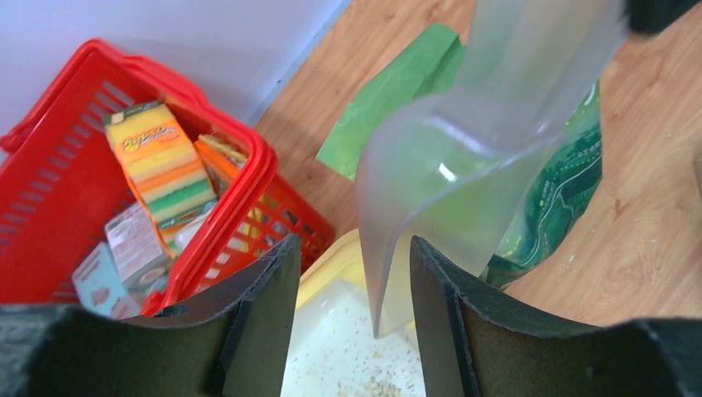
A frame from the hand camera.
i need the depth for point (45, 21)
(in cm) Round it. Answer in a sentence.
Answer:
The camera is 37 centimetres from point (45, 21).
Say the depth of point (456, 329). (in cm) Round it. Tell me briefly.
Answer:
Looks like 8 centimetres.
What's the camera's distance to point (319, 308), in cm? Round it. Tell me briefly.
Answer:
Depth: 44 centimetres.
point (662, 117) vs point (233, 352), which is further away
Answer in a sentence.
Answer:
That's point (662, 117).
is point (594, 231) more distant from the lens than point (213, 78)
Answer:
No.
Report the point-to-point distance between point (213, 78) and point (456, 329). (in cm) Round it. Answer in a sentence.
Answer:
The distance is about 57 centimetres.
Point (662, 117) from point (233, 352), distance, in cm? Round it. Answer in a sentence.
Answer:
The distance is about 51 centimetres.
